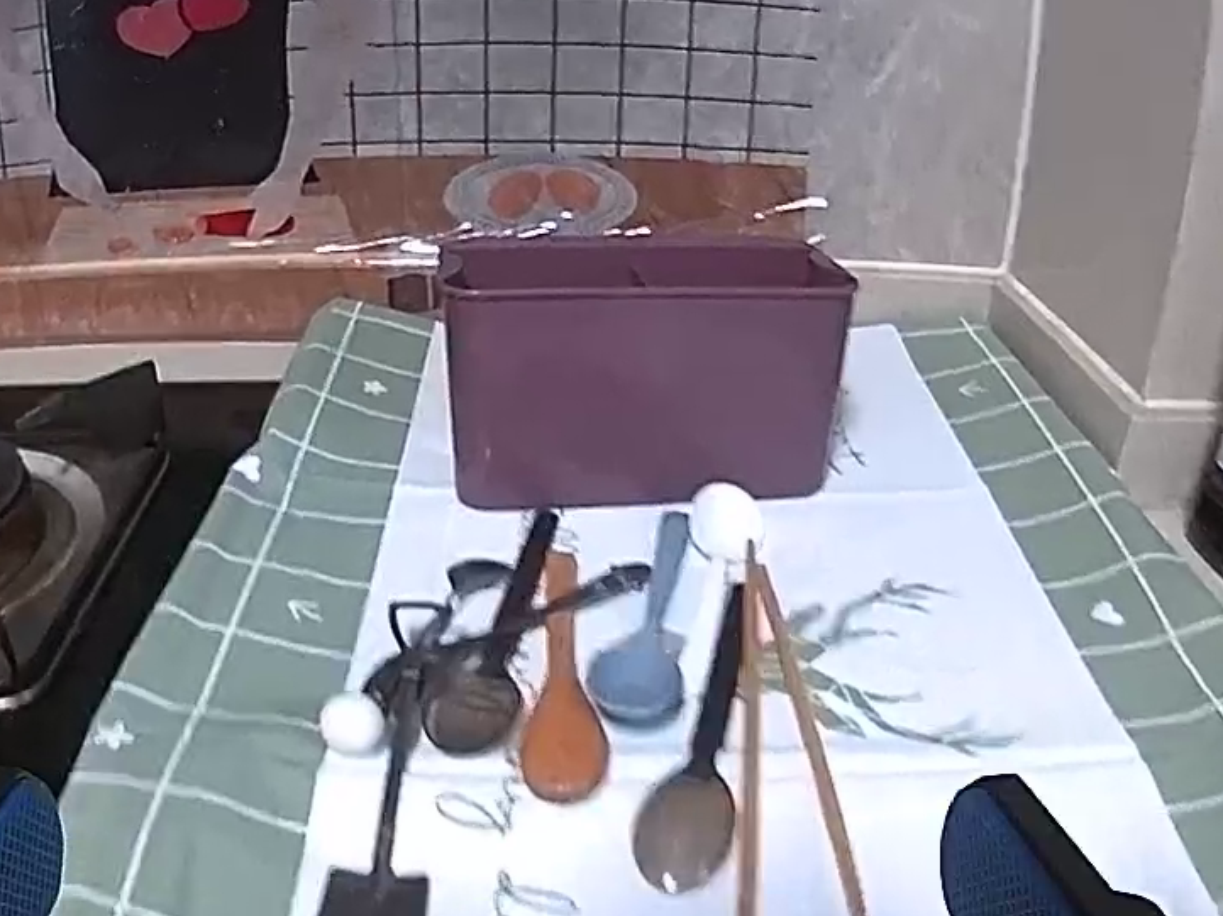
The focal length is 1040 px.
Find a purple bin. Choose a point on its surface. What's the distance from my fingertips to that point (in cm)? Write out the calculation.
Where the fingertips would meet: at (495, 738), depth ≈ 13.1 cm
Purple bin: at (658, 366), depth ≈ 45.9 cm
Forward = object depth - fingertip depth = 45.9 - 13.1 = 32.8 cm
Right of the fingertips ≈ 7.2 cm
Down from the fingertips ≈ -8.0 cm
Total distance = √(forward² + right² + down²) = √(32.8² + 7.2² + (-8.0)²) = 34.5 cm
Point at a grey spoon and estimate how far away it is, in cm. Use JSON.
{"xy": [629, 679], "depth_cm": 38.2}
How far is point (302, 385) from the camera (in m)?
0.559
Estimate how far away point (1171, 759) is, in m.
0.323
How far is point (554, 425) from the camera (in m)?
0.471
